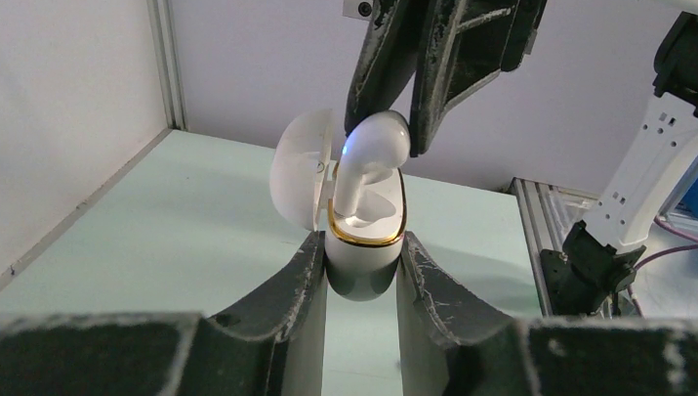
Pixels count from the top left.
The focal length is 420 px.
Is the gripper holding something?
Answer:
Yes, the gripper is holding a white object with a gold band.
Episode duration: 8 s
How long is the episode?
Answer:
The episode lasts 8 seconds.
Determine whether the point @ <372, 154> is positioned at a distance of less than 0.3 meters from the camera. (yes/no)
Answer:
yes
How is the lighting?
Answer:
Bright and fairly even, with soft shadows
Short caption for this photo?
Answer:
Two robot grippers at a white, gold-trimmed object
Which of the spot at pixel <528, 189> and the point @ <364, 244> is the camera farther from? Reply in plain English.
Answer:
Comparing how far the spot at pixel <528, 189> and the point @ <364, 244> are from the camera, the farther is the spot at pixel <528, 189>.
